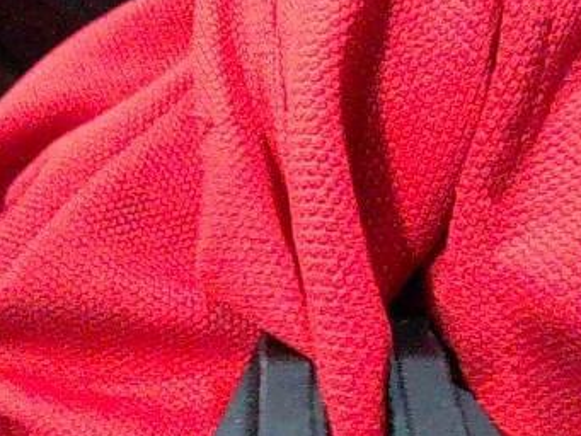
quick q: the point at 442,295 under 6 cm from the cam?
no

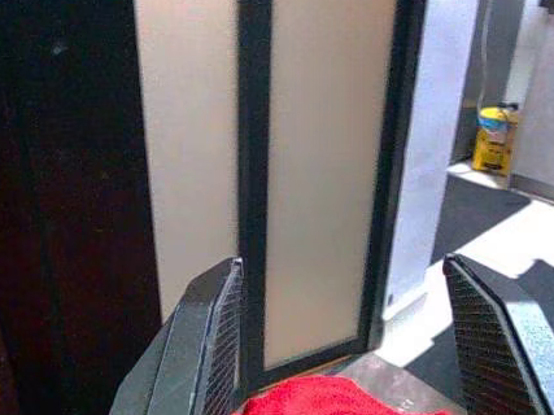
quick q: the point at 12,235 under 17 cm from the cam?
no

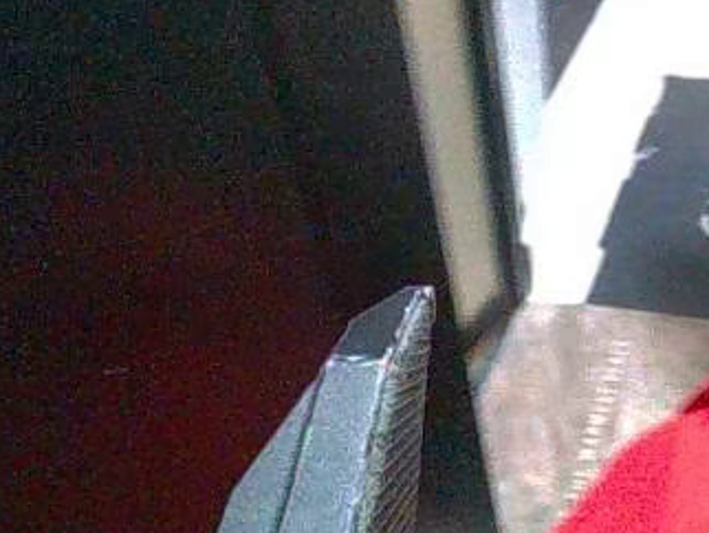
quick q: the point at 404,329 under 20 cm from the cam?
yes

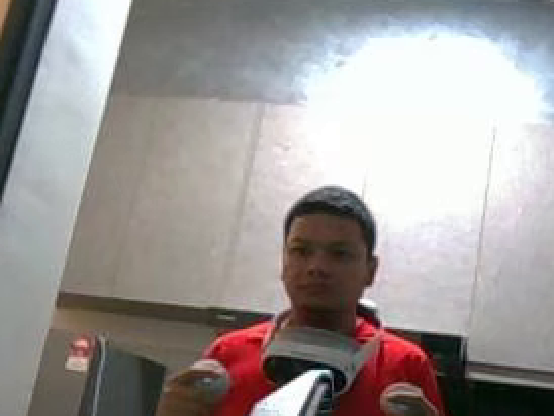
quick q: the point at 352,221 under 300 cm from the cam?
yes

